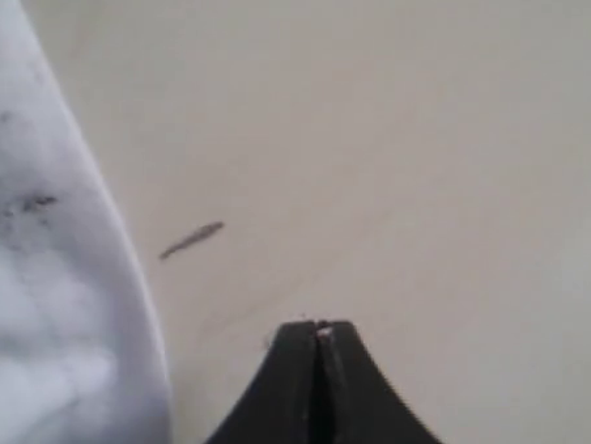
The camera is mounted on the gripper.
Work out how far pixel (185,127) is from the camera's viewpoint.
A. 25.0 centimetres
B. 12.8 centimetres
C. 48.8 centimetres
B
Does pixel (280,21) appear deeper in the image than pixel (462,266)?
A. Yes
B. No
B
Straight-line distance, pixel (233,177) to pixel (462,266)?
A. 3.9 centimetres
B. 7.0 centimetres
B
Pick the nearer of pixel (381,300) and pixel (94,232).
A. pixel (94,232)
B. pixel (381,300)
A
